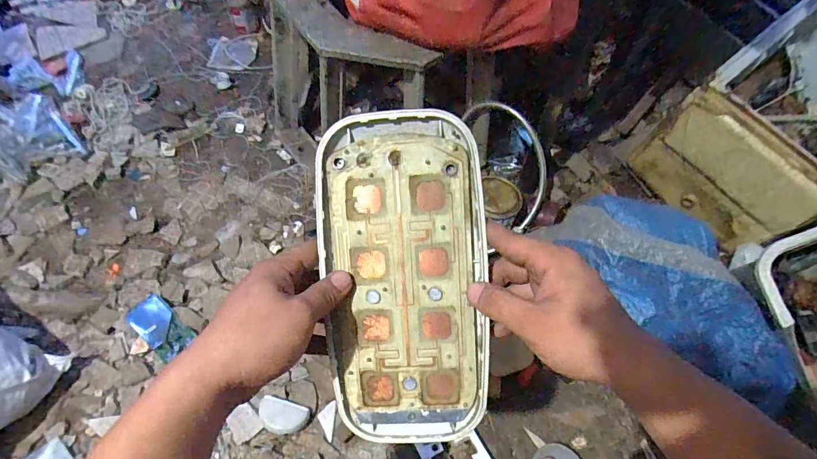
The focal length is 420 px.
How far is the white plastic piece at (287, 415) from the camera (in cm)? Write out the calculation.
Edge pixels: (258, 413), (310, 413)
Actual span ≈ 8.9 cm
Apparent span = 310 − 258 = 52 px
Distance = focal length × actual span / apparent span = 420 × 8.9 / 52 = 71.9 cm
